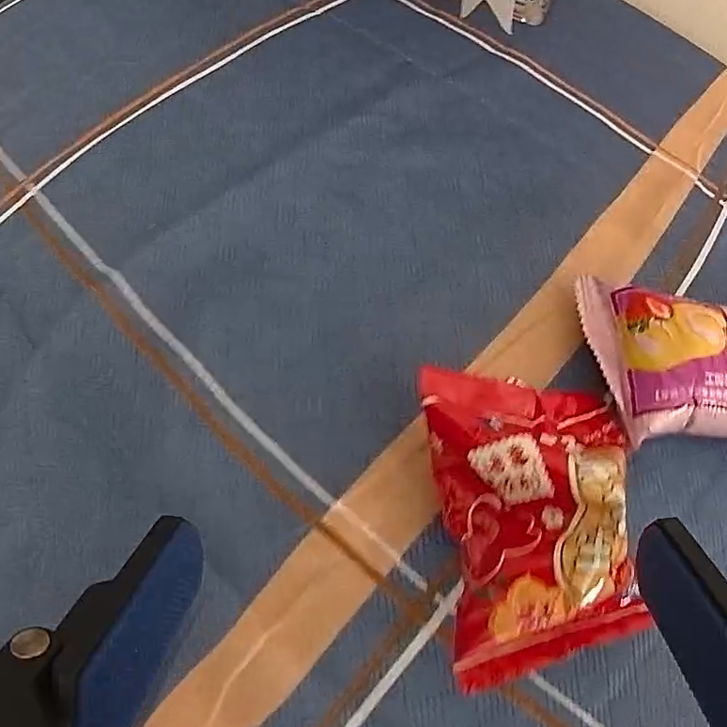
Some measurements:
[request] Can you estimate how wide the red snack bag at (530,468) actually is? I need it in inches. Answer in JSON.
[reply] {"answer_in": 1.8}
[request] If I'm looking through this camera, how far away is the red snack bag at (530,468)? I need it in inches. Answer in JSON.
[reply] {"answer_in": 5.4}
